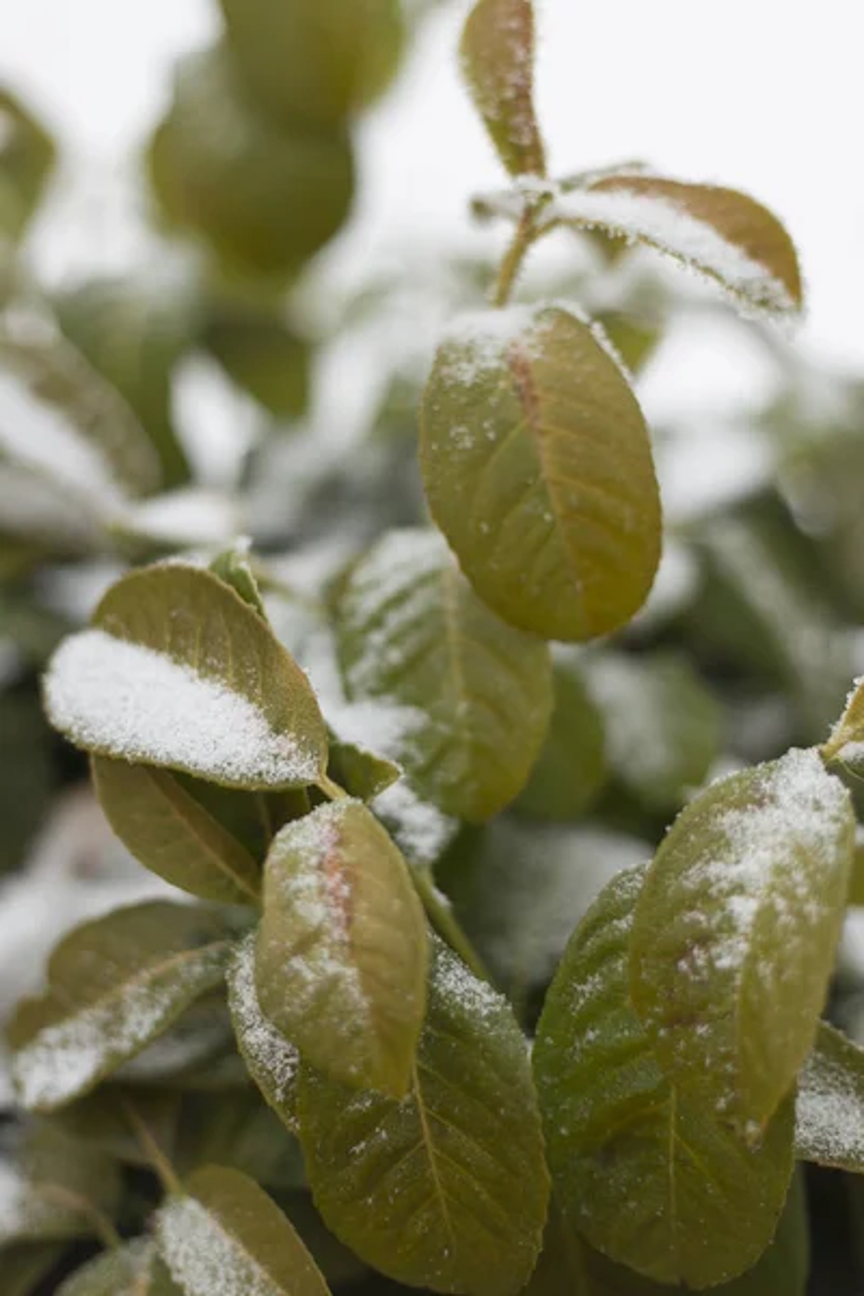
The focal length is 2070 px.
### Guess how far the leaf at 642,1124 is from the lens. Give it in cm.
32.7

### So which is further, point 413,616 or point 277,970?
point 413,616

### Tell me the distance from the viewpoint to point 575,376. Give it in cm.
34.1

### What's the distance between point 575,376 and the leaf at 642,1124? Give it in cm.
12.1

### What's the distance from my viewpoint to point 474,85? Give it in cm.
35.9

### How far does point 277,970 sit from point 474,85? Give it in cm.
15.9

